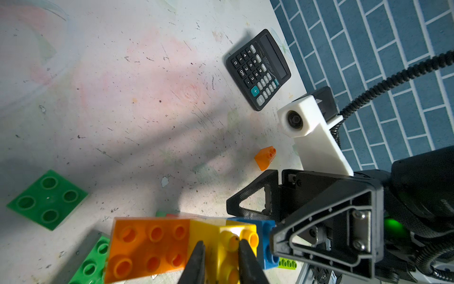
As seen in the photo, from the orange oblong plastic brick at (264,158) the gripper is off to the left.
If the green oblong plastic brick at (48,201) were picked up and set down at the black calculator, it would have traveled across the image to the right.
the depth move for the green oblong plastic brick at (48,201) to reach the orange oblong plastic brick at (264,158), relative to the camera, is farther
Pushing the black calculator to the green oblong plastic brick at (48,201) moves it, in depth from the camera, closer
